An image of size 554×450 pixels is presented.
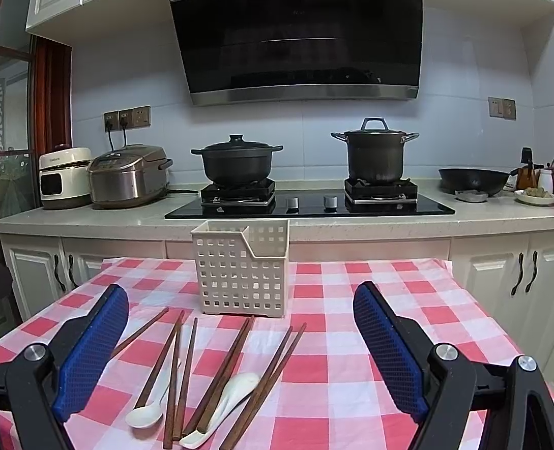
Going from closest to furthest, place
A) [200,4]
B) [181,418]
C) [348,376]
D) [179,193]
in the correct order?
1. [181,418]
2. [348,376]
3. [200,4]
4. [179,193]

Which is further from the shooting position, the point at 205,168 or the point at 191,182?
the point at 191,182

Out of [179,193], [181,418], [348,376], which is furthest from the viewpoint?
[179,193]

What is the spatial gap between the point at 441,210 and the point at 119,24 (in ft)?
4.95

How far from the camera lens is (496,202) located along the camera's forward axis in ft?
2.88

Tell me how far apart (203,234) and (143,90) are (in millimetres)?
1117

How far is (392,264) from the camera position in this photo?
703mm

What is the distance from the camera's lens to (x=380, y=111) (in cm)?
120.8

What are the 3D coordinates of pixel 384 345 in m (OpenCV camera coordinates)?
(0.036, 0.040, 0.096)

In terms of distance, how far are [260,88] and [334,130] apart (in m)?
0.35

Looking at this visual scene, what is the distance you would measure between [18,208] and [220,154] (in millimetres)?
1220

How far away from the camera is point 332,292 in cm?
58.8

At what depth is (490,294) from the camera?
750mm

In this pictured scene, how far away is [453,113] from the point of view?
3.852ft

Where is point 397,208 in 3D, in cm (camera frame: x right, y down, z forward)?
(34.6, -4.3, 85.7)

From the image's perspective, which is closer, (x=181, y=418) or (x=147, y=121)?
(x=181, y=418)

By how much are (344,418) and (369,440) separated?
41mm

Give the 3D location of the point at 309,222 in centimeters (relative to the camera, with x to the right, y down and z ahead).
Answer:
(7.6, -0.6, 74.5)

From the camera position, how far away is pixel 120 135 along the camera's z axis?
1.32m

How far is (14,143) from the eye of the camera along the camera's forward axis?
110.0 cm

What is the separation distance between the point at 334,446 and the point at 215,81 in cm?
118.2

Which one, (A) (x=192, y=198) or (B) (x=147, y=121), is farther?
(B) (x=147, y=121)

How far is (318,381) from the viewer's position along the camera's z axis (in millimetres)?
348
